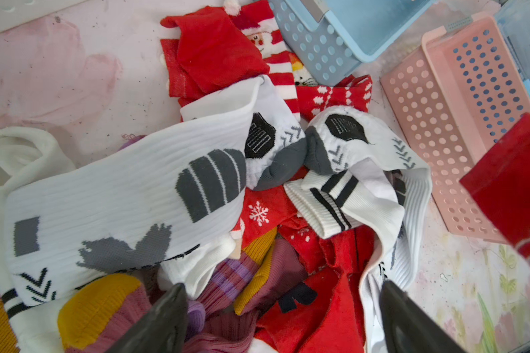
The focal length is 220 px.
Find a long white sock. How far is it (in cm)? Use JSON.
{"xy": [129, 212], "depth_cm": 16.2}
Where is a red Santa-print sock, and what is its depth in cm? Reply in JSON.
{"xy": [253, 18], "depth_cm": 27.4}
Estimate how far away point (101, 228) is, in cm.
16.0
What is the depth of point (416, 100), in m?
0.322
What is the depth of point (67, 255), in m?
0.154
